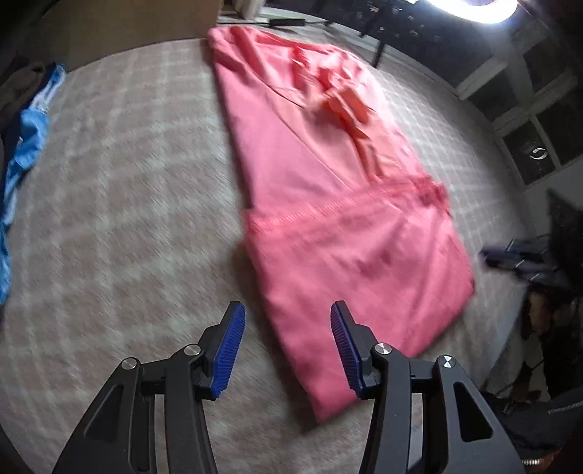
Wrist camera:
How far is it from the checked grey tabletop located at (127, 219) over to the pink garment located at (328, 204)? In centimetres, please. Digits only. 14.6
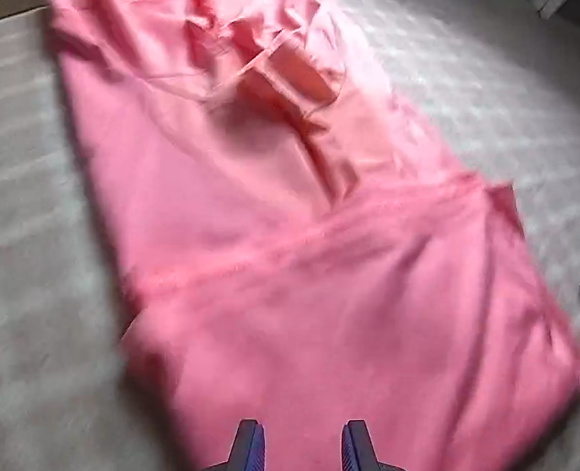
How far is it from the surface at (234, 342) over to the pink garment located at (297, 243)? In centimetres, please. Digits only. 5.8
